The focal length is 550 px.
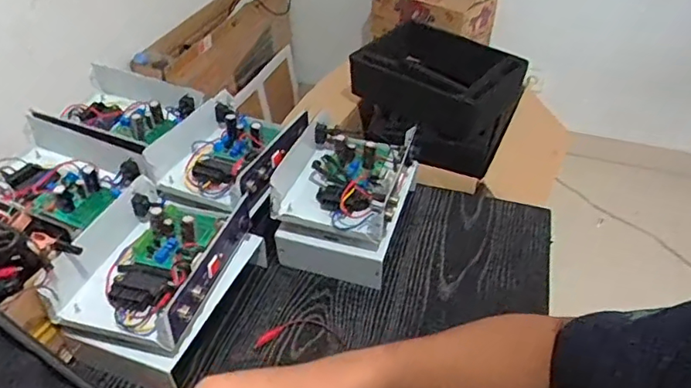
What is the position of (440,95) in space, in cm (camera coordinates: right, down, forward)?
(16.2, -16.7, 92.3)

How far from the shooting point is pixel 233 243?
0.652 metres

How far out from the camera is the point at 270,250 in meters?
0.732

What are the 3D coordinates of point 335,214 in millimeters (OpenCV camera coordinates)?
(-12, 26, 685)

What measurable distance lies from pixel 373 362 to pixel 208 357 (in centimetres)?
30.0

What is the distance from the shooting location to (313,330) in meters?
0.658

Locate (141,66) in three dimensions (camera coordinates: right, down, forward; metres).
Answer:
(-0.606, -0.378, 1.622)

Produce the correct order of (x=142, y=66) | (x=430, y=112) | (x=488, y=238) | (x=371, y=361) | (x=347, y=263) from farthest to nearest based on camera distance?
1. (x=142, y=66)
2. (x=430, y=112)
3. (x=488, y=238)
4. (x=347, y=263)
5. (x=371, y=361)

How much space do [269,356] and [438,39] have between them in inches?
28.62

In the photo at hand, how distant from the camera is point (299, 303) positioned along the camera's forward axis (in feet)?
2.274

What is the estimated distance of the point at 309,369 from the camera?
0.375m

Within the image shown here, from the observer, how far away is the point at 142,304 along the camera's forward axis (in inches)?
22.77

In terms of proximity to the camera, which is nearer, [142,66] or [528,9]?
[528,9]

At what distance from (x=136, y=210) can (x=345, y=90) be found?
49.9cm

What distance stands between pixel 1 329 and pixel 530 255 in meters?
0.623

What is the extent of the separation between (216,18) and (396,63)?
1.236 meters

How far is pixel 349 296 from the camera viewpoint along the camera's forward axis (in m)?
0.705

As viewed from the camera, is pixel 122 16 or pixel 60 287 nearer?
pixel 60 287

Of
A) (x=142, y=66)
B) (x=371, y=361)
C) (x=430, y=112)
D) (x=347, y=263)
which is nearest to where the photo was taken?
(x=371, y=361)

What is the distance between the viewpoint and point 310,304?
2.265 feet

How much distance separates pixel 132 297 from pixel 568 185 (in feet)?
5.710

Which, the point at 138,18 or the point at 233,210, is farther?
the point at 138,18

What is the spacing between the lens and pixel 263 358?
62.9 cm
